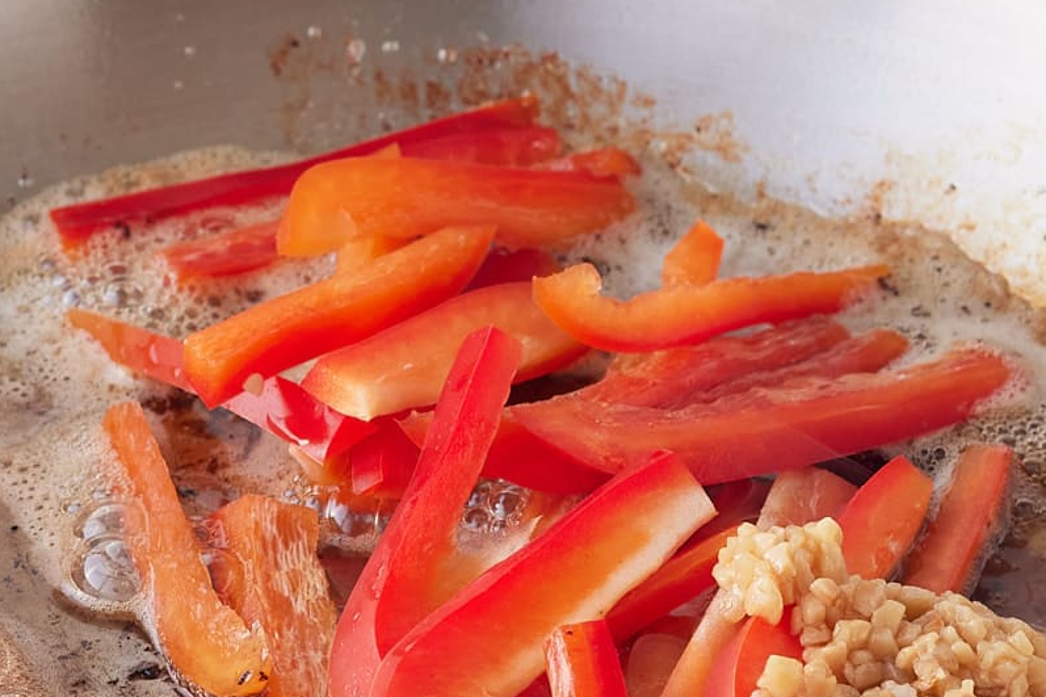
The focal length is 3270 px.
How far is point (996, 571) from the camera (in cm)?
51.0
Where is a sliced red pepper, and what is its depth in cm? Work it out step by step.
Position in the image: (769, 419)
Endpoints: (495, 444), (1008, 381)
Size in pixels = sqrt((1008 - 495)^2 + (444 - 381)^2) = 517 px
Physical size ≈ 8.0 cm
Depth = focal length * physical size / size in pixels = 3270 * 8.0 / 517 = 50.6 cm
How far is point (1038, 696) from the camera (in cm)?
46.4
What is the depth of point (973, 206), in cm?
55.4
